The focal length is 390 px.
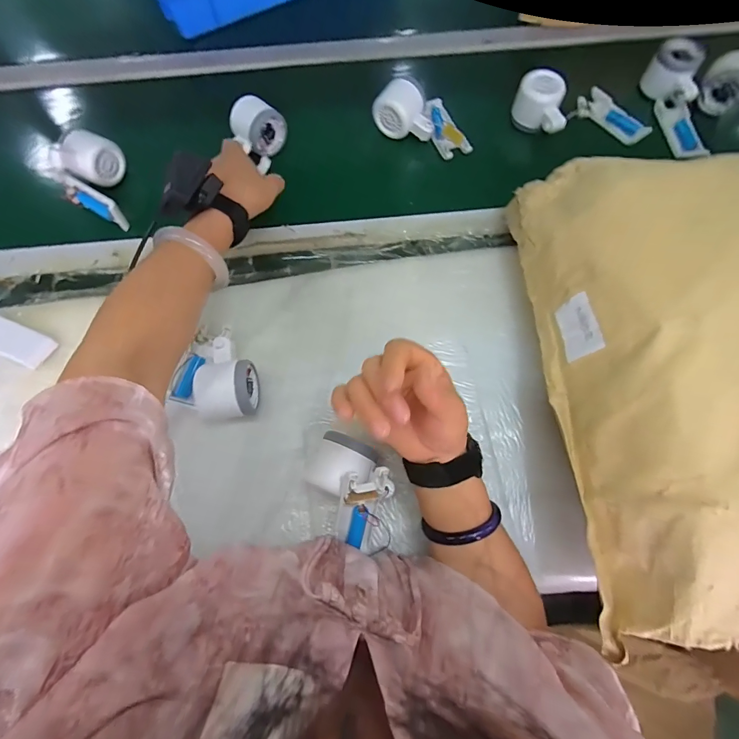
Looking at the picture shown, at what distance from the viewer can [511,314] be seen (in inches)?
17.71

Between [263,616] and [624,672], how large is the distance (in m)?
0.905

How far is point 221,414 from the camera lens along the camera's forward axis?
1.383 feet

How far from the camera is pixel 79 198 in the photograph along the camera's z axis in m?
0.508

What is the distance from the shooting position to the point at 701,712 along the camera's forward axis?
0.879 metres

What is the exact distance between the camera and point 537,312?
1.411ft

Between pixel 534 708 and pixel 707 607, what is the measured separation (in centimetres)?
15.9

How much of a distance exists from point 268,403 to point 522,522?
12.15 inches

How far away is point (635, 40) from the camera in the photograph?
0.565 meters

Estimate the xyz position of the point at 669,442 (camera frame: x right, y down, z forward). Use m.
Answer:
(0.228, 0.055, 0.300)

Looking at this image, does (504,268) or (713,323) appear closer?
(713,323)

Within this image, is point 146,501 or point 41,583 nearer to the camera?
point 41,583

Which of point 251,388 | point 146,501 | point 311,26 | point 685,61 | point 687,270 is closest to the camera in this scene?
point 146,501

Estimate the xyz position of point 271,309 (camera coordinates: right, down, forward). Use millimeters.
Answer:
(-119, -72, 478)

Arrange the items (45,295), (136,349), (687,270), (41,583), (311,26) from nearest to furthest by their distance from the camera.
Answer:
(41,583)
(136,349)
(687,270)
(45,295)
(311,26)

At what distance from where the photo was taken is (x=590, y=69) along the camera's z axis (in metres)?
0.598

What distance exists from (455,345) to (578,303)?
135mm

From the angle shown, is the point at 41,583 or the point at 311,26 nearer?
the point at 41,583

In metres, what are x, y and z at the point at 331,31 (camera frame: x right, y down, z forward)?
(-0.072, -0.635, 0.742)

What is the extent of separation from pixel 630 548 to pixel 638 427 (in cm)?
9.5

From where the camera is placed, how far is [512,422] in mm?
420

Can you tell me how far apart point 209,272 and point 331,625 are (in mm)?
302

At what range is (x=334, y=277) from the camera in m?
0.492
